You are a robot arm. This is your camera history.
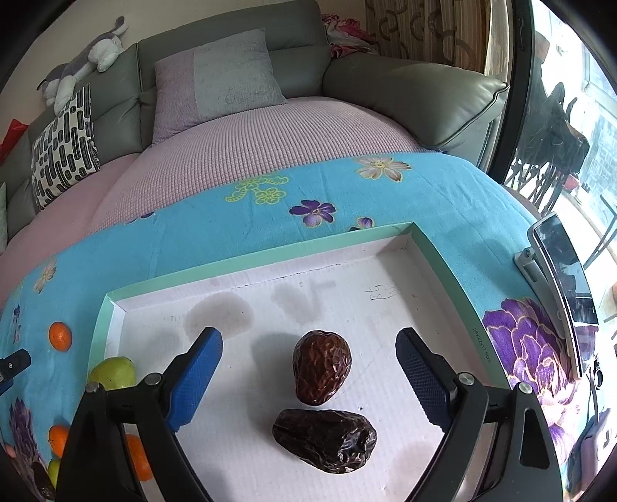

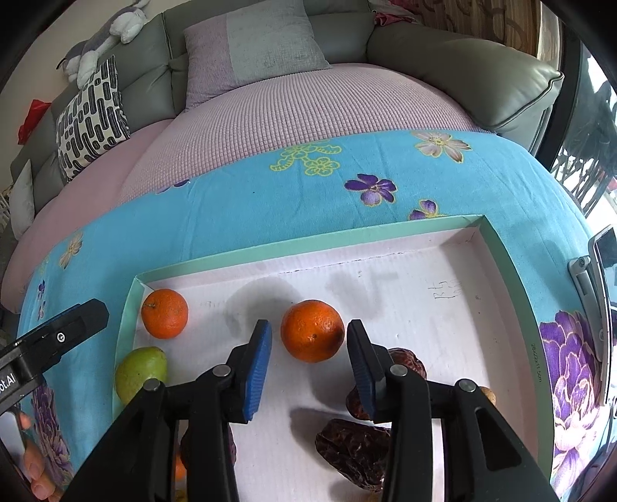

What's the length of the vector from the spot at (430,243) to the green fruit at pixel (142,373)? Around 22.3 centimeters
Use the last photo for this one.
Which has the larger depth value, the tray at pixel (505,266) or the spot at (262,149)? The spot at (262,149)
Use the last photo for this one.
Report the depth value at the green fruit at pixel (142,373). Around 11.6 centimeters
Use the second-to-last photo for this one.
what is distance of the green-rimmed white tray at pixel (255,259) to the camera Around 17.6 centimeters
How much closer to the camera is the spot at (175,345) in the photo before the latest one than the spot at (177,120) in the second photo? 31.0 centimeters
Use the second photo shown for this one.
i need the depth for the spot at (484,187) Around 18.6 centimeters
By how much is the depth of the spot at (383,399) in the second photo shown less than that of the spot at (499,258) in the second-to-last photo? 11.8 centimeters
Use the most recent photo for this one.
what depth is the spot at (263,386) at Around 13.2 centimeters
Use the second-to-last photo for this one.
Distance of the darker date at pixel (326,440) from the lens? Around 9.0 centimeters
